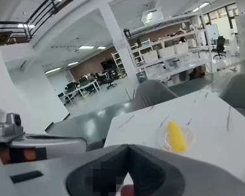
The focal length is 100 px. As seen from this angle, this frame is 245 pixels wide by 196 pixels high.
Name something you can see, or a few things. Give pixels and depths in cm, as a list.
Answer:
- cob (178, 137): 31.7 cm

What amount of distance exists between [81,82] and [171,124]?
20.328 feet

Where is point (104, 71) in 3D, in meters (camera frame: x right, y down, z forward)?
(-1.119, -1.642, 6.035)

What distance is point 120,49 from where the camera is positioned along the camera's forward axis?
206.5 centimetres

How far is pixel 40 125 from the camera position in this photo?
3.270 metres

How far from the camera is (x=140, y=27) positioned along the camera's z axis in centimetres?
185.3

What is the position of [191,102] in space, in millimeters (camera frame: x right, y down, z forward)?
(407, 24, 508)

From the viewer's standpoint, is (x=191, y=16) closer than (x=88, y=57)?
Yes

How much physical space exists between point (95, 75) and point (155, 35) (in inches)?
187.99

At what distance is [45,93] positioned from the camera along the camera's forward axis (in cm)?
375.0

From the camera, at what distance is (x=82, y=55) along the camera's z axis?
5.540 m

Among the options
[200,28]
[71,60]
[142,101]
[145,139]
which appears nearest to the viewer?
[145,139]

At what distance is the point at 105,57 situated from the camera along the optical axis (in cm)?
576.7

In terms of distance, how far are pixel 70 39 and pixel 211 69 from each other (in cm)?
482.7

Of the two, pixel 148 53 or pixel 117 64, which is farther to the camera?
pixel 117 64

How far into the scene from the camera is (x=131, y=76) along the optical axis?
227.1 centimetres

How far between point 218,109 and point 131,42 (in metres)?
6.598

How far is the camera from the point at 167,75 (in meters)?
2.287
